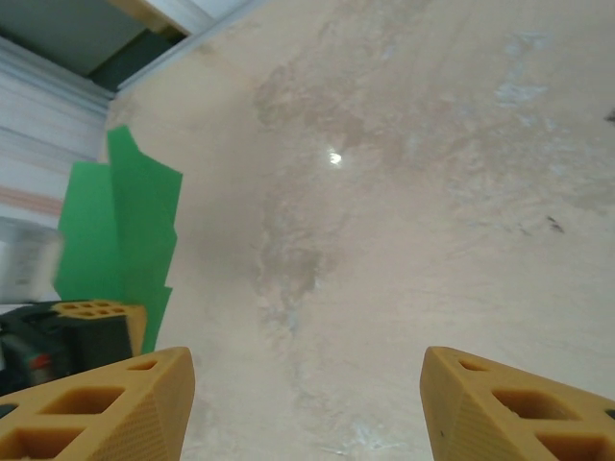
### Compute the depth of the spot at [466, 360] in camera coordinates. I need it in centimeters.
About 8.3 cm.

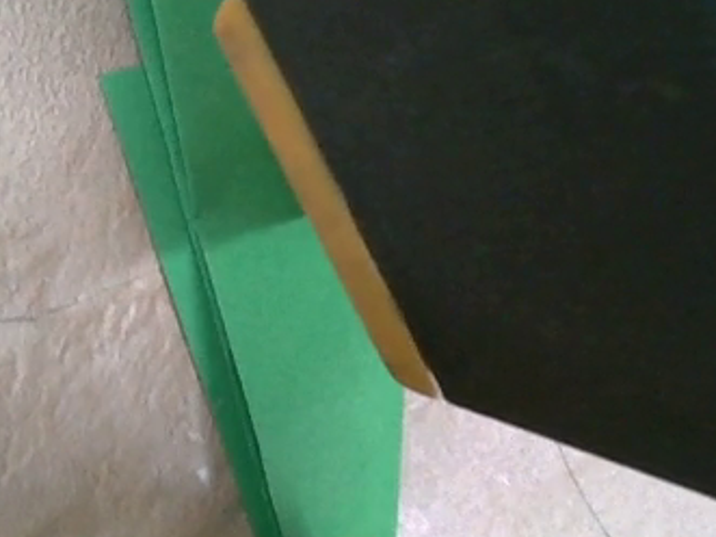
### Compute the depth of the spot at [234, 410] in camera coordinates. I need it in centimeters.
About 9.7 cm.

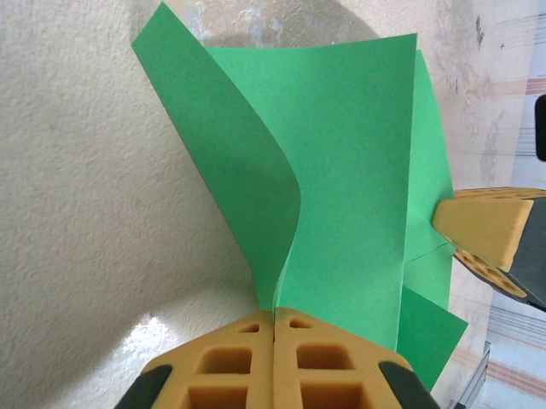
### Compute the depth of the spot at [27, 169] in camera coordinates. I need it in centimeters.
About 7.0 cm.

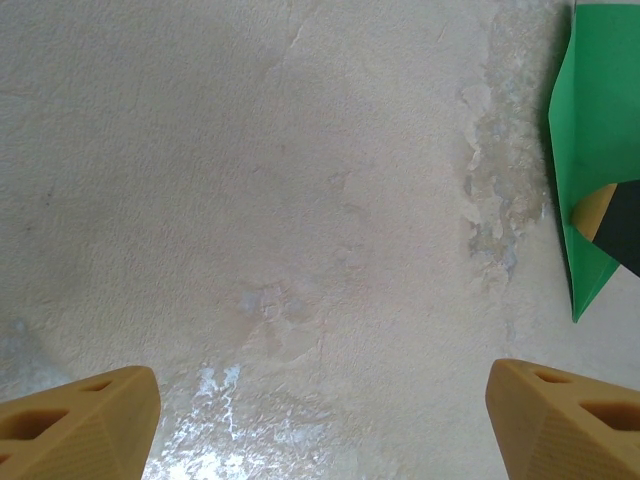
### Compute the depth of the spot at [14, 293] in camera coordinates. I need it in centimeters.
About 11.2 cm.

